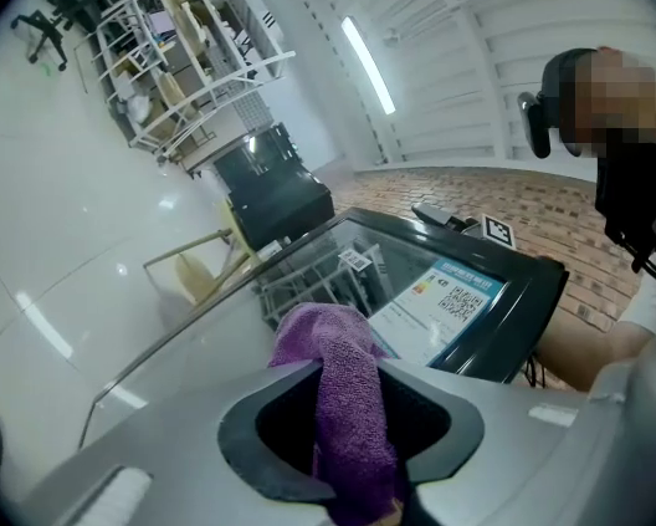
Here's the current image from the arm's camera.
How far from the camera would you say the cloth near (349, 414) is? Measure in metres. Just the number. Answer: 0.08
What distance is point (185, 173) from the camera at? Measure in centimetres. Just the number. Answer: 270
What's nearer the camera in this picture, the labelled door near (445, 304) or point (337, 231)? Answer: labelled door near (445, 304)
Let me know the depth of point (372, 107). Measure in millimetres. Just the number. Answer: 2191
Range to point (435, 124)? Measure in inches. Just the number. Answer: 65
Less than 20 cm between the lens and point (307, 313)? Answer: yes
